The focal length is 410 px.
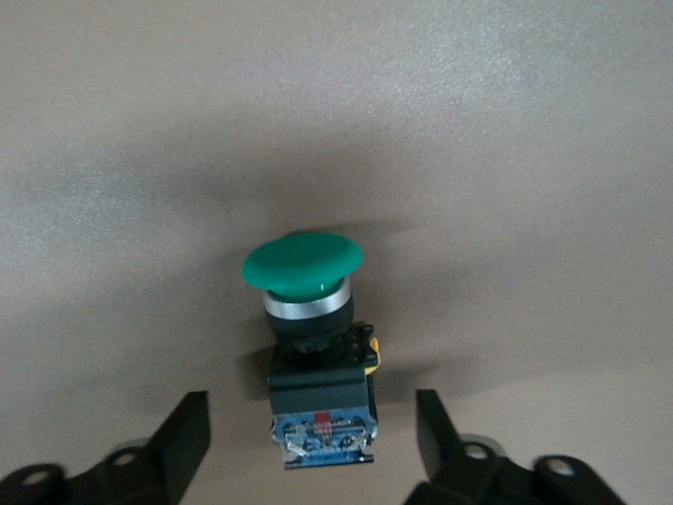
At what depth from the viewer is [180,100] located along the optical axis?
0.446 feet

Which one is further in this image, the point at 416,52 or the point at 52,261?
the point at 52,261

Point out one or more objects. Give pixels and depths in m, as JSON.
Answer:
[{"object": "green-capped button", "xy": [307, 339], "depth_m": 0.130}]

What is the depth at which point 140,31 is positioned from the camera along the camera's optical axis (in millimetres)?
130

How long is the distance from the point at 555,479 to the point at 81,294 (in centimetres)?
16.8

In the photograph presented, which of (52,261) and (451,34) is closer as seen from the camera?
(451,34)

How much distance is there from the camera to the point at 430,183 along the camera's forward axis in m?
0.143

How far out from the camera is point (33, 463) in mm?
182

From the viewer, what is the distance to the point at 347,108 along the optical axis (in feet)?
0.446

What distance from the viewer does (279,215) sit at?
14.7 centimetres

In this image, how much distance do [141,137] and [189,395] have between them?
0.093 metres

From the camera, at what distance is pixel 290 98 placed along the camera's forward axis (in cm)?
13.5

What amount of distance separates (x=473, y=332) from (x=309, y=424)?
0.072 meters

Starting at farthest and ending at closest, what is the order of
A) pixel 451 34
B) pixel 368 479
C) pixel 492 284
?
pixel 368 479 → pixel 492 284 → pixel 451 34

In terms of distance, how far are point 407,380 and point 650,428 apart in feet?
0.351

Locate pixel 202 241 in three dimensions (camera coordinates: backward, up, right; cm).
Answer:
(-15.0, 0.5, -5.1)

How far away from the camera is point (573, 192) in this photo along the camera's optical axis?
0.143 m

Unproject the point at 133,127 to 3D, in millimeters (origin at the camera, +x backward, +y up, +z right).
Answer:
(-139, 43, -71)
